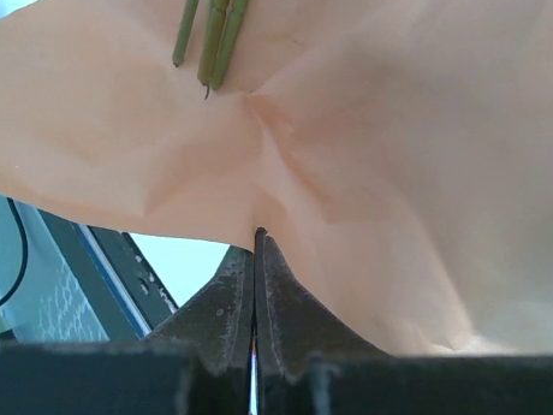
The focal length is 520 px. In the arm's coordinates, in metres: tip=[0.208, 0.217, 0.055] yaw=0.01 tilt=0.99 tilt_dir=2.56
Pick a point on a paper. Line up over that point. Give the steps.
Paper: pixel (480, 125)
Going straight down, the gripper lands at: (365, 201)
Offset right in the image ≈ 0.035 m
Offset up in the image ≈ 0.035 m
Image right, in the arm's axes = (cos(yaw), sin(yaw)) = (cos(0.01), sin(0.01)) = (1.000, 0.010)
Image up, in the arm's axes = (-sin(yaw), cos(yaw)) = (-0.010, 1.000)
Move = offset right × image right + offset up × image up = 0.035 × (1.000, 0.010) + 0.035 × (-0.010, 1.000) = (0.035, 0.035) m
Target = tip + move = (0.208, 0.217) + (0.035, 0.035) = (0.243, 0.252) m
Distance to move = √(0.035² + 0.035²) = 0.049 m
Lined up to begin with (within 0.02 m)? 0.049 ≥ 0.02, so no
